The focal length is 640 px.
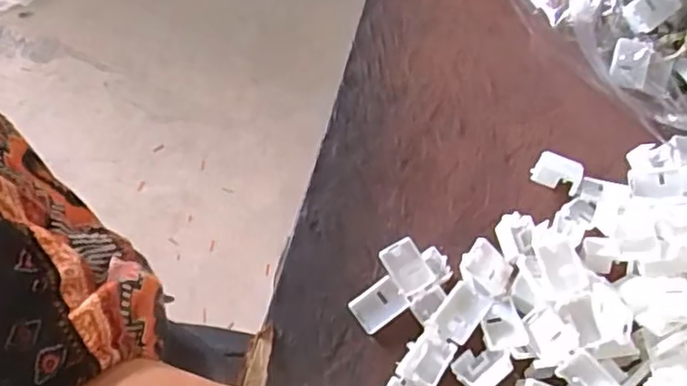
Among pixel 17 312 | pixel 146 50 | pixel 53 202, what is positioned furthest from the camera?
pixel 146 50

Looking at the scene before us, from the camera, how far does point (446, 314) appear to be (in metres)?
0.32

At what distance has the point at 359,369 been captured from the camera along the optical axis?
325 millimetres

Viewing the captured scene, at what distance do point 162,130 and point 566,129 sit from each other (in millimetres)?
973

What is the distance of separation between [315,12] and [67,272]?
127.8cm

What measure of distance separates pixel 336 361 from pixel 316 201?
0.303 feet

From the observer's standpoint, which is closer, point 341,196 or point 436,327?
point 436,327

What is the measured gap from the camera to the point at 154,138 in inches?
48.37

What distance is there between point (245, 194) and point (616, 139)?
0.89 m

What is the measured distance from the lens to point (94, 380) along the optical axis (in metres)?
0.23

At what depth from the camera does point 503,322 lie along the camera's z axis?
1.057 ft

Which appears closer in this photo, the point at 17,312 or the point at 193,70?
the point at 17,312

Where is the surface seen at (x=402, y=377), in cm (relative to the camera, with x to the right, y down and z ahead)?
(2.9, 9.0, 31.1)

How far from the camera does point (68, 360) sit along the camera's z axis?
228 millimetres

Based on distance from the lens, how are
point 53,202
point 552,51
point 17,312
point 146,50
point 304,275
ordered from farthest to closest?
point 146,50, point 552,51, point 304,275, point 53,202, point 17,312

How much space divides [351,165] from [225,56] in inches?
41.56

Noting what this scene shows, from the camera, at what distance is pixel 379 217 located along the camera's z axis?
36.1 cm

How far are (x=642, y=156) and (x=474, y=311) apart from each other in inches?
5.72

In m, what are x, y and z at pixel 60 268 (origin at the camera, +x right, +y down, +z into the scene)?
(-0.114, 0.030, 0.256)

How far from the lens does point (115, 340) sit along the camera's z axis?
0.24 m

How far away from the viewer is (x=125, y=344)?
24.0 cm

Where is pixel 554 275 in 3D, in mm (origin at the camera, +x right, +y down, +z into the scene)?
(107, 42, 323)

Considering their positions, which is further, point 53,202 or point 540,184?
point 540,184
